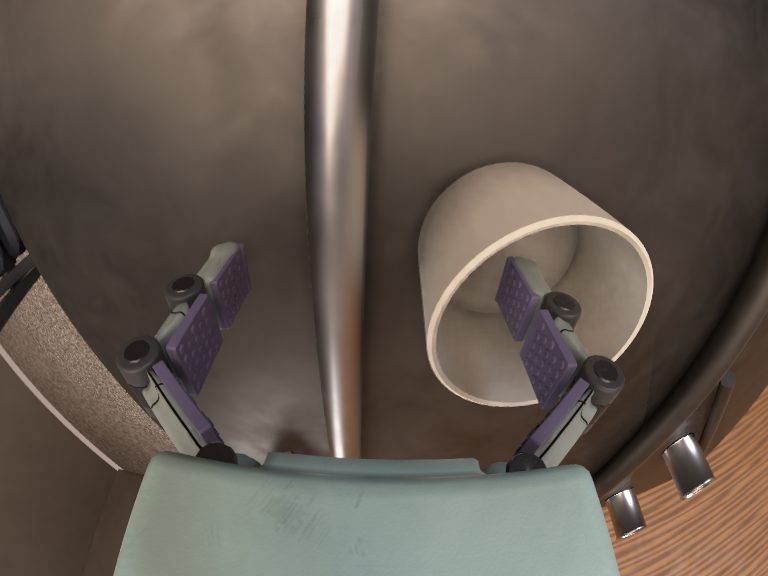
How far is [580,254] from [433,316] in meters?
0.100

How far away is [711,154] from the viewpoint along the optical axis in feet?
0.414

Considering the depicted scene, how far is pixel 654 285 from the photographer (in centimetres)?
18.1

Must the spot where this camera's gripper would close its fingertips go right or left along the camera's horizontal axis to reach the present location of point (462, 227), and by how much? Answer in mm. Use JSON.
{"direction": "right", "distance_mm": 30}

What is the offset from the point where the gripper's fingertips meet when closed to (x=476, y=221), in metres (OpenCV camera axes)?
(0.033, -0.014, -0.033)

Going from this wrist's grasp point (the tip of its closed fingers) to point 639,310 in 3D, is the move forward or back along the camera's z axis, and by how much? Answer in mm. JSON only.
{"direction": "back", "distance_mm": 29}

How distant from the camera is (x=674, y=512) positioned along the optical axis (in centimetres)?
65.5

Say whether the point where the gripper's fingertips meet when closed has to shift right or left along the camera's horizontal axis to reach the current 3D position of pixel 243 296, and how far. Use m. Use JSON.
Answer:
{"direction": "left", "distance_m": 0.054}

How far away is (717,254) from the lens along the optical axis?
165 mm

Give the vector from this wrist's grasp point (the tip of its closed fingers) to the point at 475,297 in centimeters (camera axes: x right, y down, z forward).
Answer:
(5.2, 1.2, 3.8)

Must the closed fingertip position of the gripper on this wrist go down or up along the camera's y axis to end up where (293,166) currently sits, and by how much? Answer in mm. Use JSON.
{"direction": "up", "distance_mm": 46}

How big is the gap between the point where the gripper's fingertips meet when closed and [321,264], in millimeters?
23

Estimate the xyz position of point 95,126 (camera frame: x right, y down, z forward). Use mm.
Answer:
(-149, -83, 121)

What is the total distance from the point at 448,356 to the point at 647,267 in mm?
85

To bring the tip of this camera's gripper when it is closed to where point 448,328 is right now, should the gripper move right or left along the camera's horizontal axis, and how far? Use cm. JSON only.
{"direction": "right", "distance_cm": 3.3}

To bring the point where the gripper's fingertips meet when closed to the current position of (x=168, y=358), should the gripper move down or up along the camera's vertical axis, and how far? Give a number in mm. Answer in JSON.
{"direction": "down", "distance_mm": 29}

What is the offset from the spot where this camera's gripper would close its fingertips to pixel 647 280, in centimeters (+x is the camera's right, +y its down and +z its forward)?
(9.8, 0.4, -4.0)

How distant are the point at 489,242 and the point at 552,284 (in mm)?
101

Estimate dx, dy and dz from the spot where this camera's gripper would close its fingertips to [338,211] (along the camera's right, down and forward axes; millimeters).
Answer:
(-14, -22, -11)

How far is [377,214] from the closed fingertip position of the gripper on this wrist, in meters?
0.032
